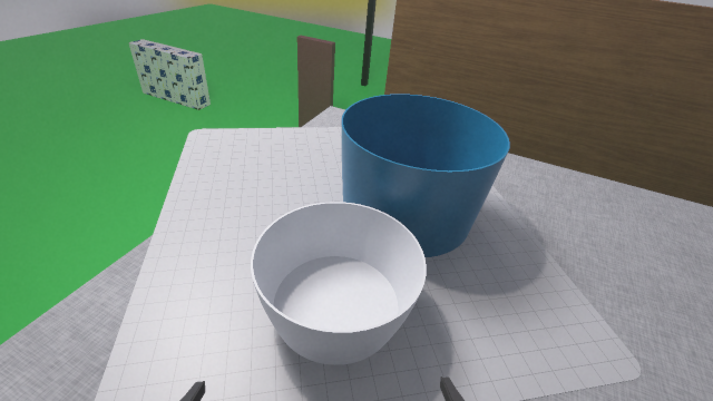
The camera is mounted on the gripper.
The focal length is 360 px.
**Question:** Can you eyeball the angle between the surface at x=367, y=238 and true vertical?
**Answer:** roughly 12 degrees

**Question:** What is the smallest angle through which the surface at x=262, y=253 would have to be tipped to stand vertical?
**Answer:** roughly 8 degrees

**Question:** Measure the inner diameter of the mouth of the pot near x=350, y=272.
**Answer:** roughly 117 millimetres

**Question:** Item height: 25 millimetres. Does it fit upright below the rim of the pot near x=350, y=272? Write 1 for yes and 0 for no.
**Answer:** 1

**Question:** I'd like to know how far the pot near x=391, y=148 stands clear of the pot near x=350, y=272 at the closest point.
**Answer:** roughly 10 millimetres

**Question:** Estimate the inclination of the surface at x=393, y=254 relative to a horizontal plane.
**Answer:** roughly 78 degrees

